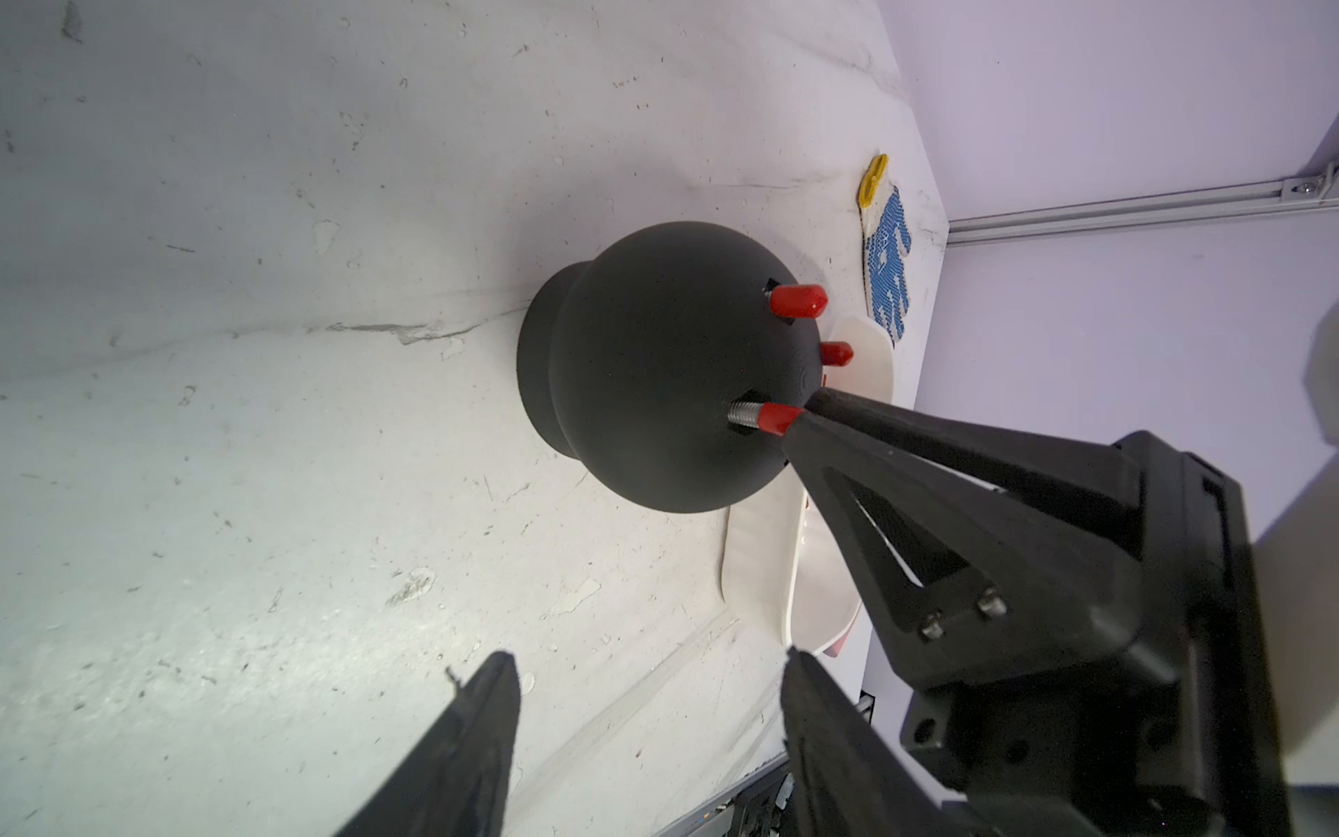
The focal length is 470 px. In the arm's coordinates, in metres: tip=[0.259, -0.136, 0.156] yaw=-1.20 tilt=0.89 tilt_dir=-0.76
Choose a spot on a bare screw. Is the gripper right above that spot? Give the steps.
Bare screw: pixel (992, 605)
Where the gripper would land: (398, 517)
Offset right in the picture ≈ 0.067 m
Offset up in the picture ≈ 0.004 m
Picture right, in the arm's axes = (cos(yaw), sin(yaw)) = (cos(-1.20), sin(-1.20)) = (0.362, -0.932)
Picture up, in the arm's axes = (-sin(yaw), cos(yaw)) = (0.932, 0.362)
Move = offset right × picture right + offset up × picture up = 0.067 × (0.362, -0.932) + 0.004 × (0.932, 0.362) = (0.028, -0.061) m
Target = tip + move = (0.259, -0.136) + (0.028, -0.061) = (0.287, -0.197) m
Distance to move = √(0.028² + (-0.061)²) = 0.067 m
Lined up (within 0.02 m)? 0.067 ≥ 0.02, so no
